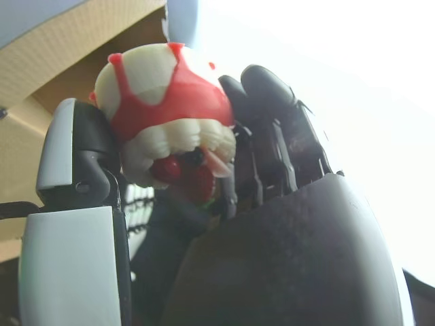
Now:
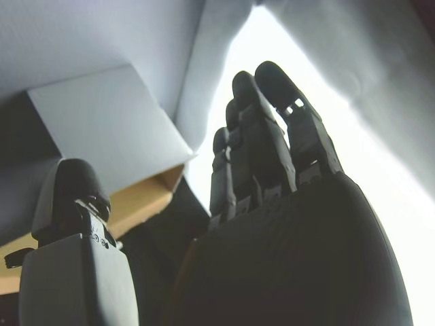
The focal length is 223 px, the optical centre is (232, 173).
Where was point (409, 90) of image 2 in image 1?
out of view
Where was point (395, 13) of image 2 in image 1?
out of view
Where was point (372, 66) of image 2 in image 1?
out of view
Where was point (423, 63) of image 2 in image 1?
out of view
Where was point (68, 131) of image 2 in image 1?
out of view
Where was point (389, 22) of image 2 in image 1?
out of view
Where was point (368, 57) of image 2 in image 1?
out of view
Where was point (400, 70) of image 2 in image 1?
out of view
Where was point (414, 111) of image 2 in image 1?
out of view
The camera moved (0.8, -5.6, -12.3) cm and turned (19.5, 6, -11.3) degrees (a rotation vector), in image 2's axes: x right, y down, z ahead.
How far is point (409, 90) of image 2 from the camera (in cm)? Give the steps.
Match in image 1: out of view, so can't triangulate
Estimated depth ≈ 20.3 cm
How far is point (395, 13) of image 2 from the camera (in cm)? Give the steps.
Match in image 1: out of view, so can't triangulate
Estimated depth ≈ 21.4 cm
